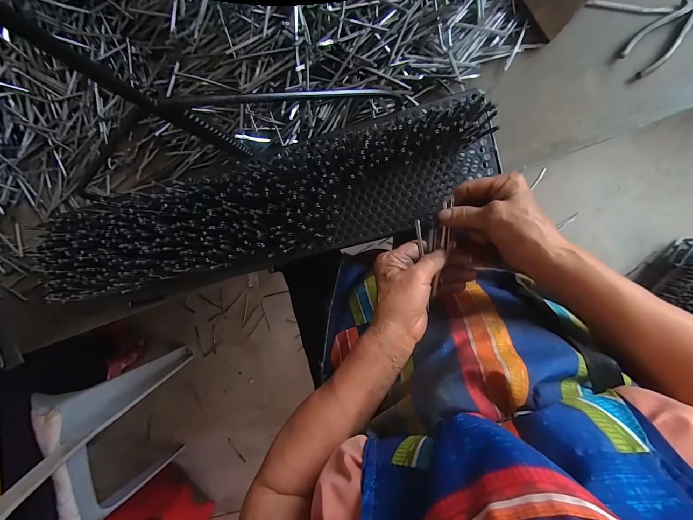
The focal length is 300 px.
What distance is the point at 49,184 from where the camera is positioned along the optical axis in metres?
0.52

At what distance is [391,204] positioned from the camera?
37.9 centimetres

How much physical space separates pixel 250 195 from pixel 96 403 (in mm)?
723

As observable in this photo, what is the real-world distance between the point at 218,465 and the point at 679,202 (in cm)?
168.4

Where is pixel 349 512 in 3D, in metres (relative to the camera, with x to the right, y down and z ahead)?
(0.002, 0.171, 0.205)

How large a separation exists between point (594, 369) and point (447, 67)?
15.48 inches

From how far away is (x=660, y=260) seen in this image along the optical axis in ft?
2.80

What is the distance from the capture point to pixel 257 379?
1020 mm

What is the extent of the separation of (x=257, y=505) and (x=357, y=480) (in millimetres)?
131

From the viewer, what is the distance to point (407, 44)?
1.318ft

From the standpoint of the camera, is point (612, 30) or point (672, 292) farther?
point (672, 292)

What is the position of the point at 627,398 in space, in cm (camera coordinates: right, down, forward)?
(19.5, 9.6, 20.9)

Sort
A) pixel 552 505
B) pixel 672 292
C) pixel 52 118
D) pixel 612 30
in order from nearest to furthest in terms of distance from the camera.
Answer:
pixel 552 505 < pixel 612 30 < pixel 52 118 < pixel 672 292

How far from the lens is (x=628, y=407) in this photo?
0.661 ft

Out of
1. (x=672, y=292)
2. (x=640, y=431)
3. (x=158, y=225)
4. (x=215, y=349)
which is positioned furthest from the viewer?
(x=215, y=349)

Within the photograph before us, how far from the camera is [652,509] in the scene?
14.9 cm

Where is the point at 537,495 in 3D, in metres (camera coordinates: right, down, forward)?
(0.085, 0.105, 0.135)

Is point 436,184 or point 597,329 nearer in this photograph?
point 597,329

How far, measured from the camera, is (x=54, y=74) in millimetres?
478

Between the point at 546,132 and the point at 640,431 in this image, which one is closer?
the point at 640,431

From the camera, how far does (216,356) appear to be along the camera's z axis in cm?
103.2

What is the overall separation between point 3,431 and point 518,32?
1145 mm

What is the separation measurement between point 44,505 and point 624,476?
0.97 metres
